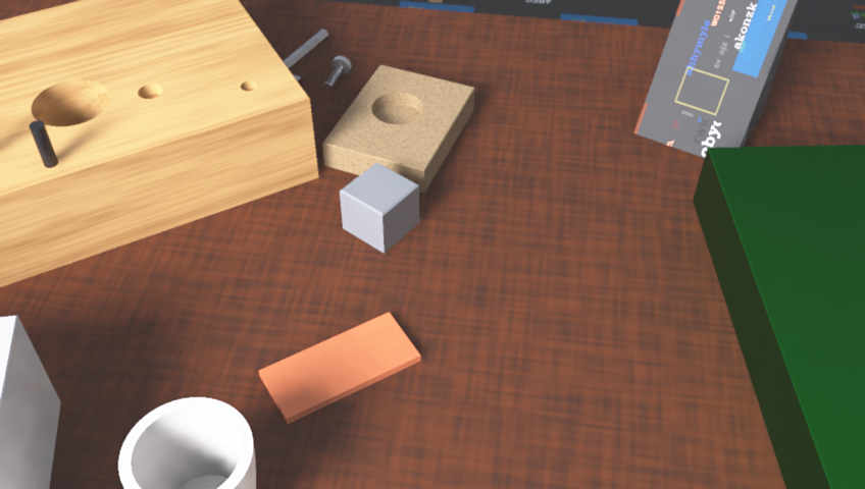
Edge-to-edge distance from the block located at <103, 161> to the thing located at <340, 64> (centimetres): 3.3
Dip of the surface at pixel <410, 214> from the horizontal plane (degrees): 90
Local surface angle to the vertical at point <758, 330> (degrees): 0
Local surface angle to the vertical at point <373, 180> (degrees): 90
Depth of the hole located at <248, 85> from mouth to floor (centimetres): 0.5
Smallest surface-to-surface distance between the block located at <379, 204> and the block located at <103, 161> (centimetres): 3.7
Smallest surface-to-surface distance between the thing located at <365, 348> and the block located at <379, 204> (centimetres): 4.1
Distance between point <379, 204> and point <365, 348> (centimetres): 7.4
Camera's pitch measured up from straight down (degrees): 44
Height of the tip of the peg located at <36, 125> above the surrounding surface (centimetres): 2.3
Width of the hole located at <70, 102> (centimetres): 3.8
